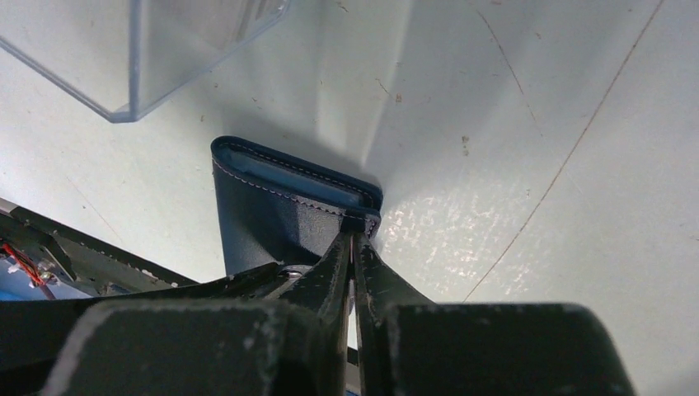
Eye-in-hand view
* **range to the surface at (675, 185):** 100 mm
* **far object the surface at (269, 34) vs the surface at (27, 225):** the surface at (27, 225)
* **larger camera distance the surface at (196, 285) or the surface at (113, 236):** the surface at (113, 236)
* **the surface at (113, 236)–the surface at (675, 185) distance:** 329 mm
